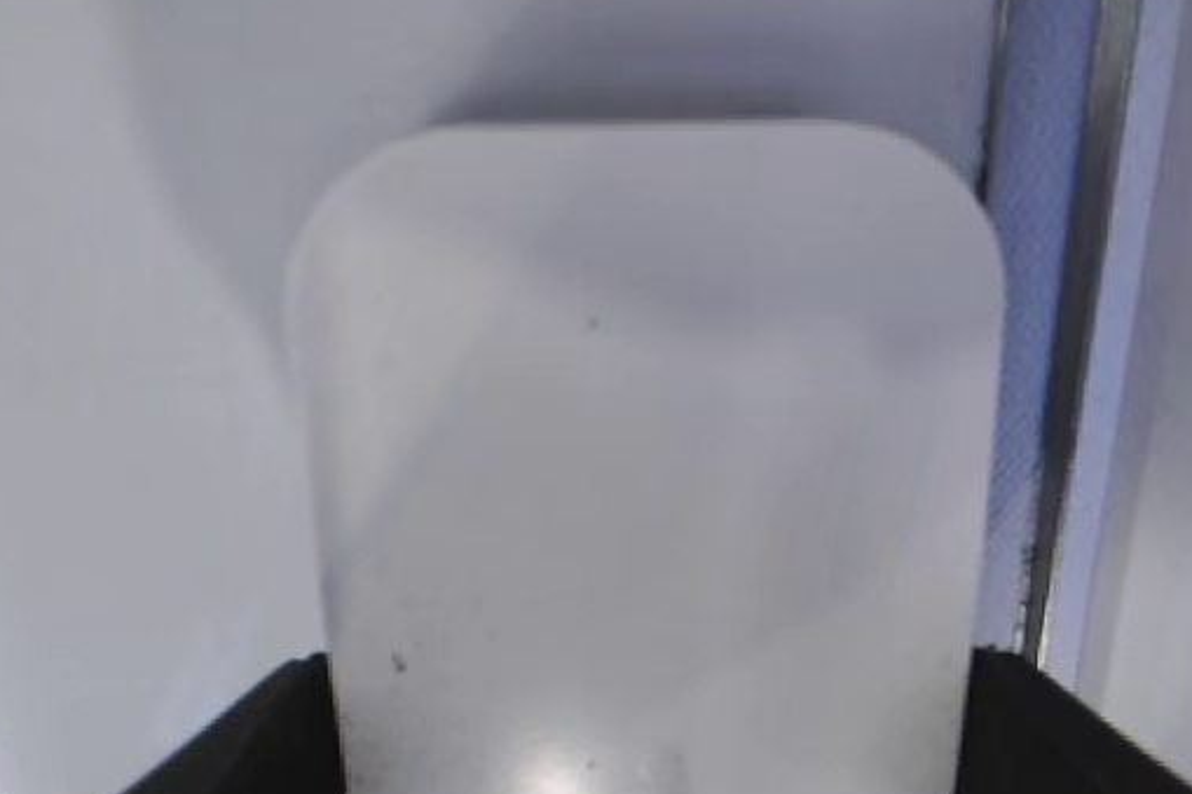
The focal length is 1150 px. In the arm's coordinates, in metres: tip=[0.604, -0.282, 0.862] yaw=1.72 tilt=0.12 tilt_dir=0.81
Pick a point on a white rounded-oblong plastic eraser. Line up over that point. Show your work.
White rounded-oblong plastic eraser: at (647, 382)
Going straight down, the gripper lands at: (645, 728)
Offset right in the picture ≈ 0.001 m
Offset up in the picture ≈ 0.038 m
Picture right, in the arm's axes = (cos(yaw), sin(yaw)) = (cos(1.72), sin(1.72)) = (-0.149, 0.989)
Picture up, in the arm's axes = (-sin(yaw), cos(yaw)) = (-0.989, -0.149)
Move = offset right × picture right + offset up × picture up = 0.001 × (-0.149, 0.989) + 0.038 × (-0.989, -0.149) = (-0.038, -0.005) m
New position = tip + move = (0.604, -0.282) + (-0.038, -0.005) = (0.566, -0.287) m
Distance to move = √((-0.038)² + (-0.005)²) = 0.038 m
Lined up already (within 0.02 m)? 0.038 ≥ 0.02, so no
